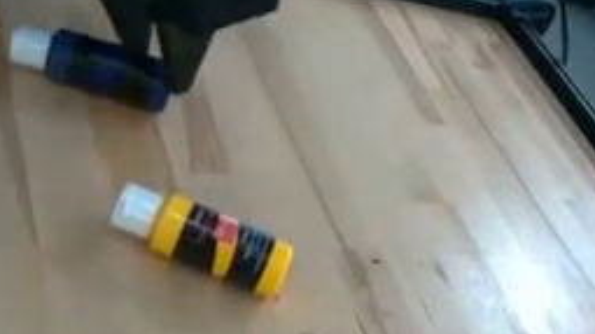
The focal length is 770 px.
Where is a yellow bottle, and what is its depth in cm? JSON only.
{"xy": [192, 234], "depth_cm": 41.9}
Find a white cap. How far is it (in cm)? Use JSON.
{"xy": [141, 202], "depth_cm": 41.9}
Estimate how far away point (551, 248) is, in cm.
61.8
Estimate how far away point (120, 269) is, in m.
0.416
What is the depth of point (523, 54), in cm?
84.9
